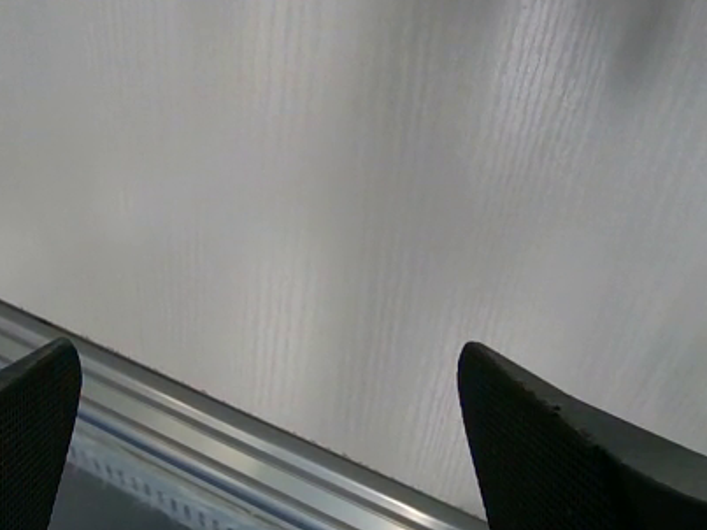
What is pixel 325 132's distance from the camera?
0.800ft

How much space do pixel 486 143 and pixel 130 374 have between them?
25.7 cm

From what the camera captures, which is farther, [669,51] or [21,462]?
[669,51]

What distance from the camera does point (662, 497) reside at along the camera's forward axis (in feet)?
0.244

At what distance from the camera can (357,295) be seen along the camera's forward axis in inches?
11.06

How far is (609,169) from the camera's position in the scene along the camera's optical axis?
213 mm

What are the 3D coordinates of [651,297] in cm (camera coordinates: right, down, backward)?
(9.5, 1.0, -23.1)

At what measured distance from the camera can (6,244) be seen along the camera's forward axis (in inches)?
14.40

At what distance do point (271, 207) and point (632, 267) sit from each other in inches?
5.17

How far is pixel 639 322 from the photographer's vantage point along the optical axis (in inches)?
9.35

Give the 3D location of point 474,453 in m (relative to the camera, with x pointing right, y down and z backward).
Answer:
(0.024, 0.038, -0.140)

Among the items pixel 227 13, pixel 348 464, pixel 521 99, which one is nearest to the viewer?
pixel 521 99

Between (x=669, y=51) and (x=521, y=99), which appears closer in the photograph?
(x=669, y=51)

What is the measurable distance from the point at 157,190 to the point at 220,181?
36 mm

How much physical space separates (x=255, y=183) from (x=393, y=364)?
9.6 cm

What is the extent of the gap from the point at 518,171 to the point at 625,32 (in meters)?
0.051

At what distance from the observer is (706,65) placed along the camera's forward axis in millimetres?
188

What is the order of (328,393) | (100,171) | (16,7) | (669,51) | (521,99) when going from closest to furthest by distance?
(669,51) → (521,99) → (16,7) → (100,171) → (328,393)

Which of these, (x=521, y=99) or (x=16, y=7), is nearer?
(x=521, y=99)

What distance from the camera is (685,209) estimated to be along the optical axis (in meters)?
0.211

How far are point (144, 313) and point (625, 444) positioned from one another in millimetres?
291

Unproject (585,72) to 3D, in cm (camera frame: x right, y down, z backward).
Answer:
(6.4, -5.4, -20.0)

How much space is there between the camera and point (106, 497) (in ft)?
1.612
